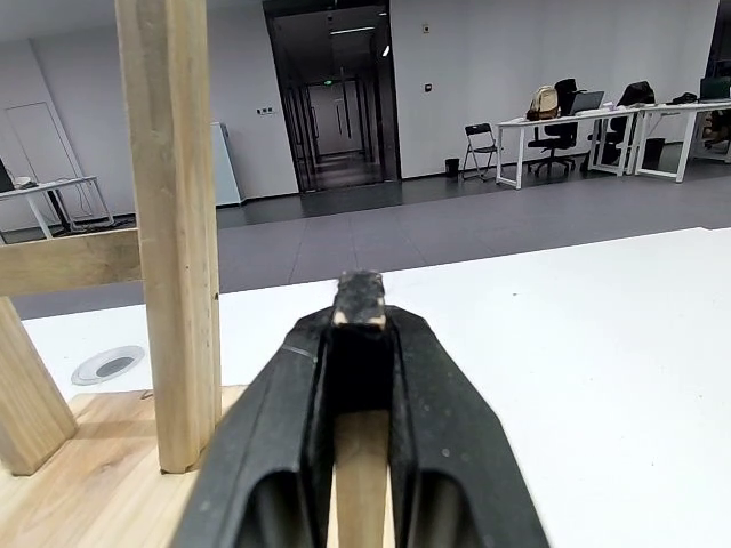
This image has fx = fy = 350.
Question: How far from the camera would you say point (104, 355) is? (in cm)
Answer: Estimated at 31.4 cm.

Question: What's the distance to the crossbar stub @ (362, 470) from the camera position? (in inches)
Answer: 3.2 in or so.

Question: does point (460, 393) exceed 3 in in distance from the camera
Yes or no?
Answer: no

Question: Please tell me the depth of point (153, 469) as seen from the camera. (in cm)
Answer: Somewhere near 16.6 cm.

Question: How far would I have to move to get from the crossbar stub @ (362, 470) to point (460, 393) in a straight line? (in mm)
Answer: Around 35 mm, point to point.

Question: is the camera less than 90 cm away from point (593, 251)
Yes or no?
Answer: yes

